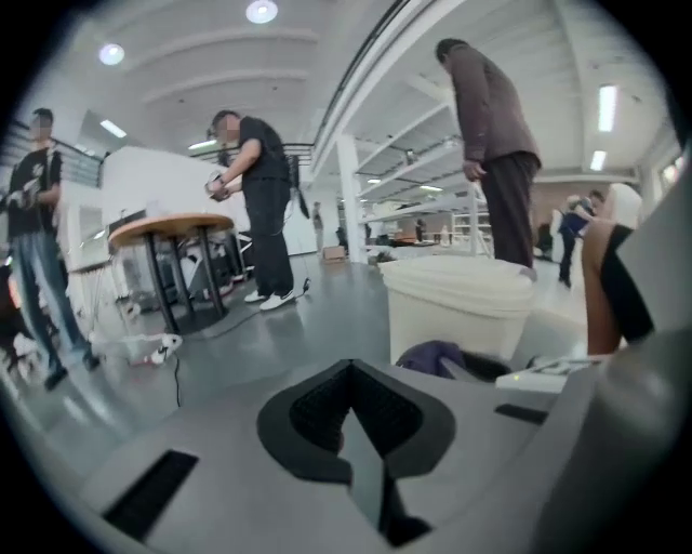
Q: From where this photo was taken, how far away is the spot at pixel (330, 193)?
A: about 18.1 feet
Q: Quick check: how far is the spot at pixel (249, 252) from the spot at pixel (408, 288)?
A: about 8.5 feet
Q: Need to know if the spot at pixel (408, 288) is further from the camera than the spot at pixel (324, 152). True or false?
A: false
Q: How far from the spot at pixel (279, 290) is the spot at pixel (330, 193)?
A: about 17.7 feet
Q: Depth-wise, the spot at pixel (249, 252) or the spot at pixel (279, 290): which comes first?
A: the spot at pixel (279, 290)
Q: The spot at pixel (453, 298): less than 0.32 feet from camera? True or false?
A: false
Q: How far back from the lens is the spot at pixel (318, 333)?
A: about 2.8 feet
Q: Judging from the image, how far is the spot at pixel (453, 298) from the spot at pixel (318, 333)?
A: about 2.4 feet
